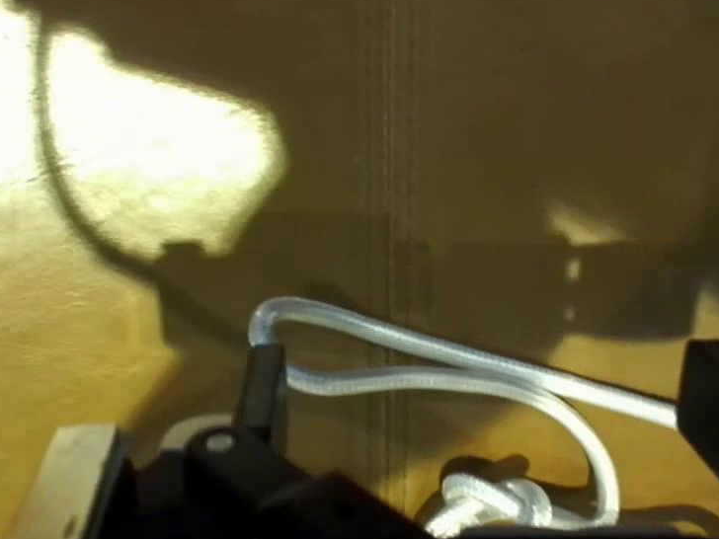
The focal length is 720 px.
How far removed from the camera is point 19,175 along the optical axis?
0.200 m

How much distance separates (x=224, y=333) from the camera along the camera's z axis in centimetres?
21.6

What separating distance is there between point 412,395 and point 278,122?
91mm

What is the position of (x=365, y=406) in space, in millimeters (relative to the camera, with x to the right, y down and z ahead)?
(2, 43, 224)

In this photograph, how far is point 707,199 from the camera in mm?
208

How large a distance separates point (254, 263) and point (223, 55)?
5.8 centimetres

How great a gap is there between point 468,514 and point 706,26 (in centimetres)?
15.5

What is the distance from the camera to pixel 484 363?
0.217 metres

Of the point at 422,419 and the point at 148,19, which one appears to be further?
the point at 422,419

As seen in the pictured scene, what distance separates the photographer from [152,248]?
208 mm

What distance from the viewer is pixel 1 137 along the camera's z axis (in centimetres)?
19.7

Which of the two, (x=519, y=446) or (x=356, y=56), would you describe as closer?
(x=356, y=56)

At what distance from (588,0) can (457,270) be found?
81 mm

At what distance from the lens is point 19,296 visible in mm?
209

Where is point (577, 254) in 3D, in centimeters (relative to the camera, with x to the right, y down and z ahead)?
(6.4, -0.4, 21.3)

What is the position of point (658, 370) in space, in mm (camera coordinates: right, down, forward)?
(91, 31, 221)

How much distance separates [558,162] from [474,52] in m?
0.039

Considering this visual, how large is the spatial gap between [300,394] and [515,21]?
4.87 inches

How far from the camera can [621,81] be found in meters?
0.202

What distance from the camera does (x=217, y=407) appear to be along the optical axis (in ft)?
0.727
